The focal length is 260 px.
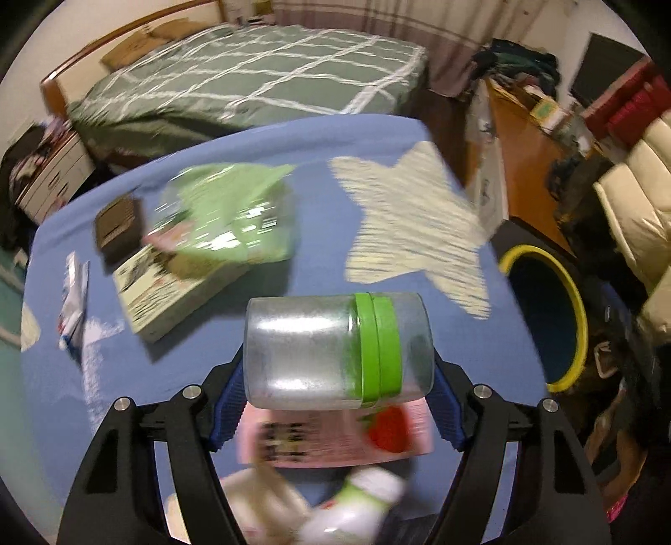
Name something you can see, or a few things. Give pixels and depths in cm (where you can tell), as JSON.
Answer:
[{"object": "tablecloth", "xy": [294, 289]}, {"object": "carton", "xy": [168, 289], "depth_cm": 17.3}, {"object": "jar", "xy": [338, 350], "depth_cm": 8.9}, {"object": "bag", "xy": [235, 218], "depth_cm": 19.0}]

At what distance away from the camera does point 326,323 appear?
3.65 inches

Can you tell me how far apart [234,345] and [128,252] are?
0.163 m

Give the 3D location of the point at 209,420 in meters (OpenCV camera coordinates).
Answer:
(-0.037, 0.043, 0.063)

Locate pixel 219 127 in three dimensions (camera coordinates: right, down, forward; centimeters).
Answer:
(-34.1, -44.7, 62.6)

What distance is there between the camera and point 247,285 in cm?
21.4

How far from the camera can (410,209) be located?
265 mm

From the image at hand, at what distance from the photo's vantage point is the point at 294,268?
0.225 metres

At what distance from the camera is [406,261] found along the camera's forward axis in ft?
0.776

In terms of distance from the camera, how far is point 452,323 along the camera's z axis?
0.215m

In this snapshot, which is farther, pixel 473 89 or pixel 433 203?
pixel 473 89

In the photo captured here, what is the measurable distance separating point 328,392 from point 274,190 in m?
0.190

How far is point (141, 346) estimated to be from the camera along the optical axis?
0.588ft

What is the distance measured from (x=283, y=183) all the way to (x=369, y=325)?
18.7cm

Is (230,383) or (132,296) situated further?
(132,296)

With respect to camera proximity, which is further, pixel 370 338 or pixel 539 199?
pixel 539 199

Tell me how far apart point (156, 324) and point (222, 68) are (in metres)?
1.263

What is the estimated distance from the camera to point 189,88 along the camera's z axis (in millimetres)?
720
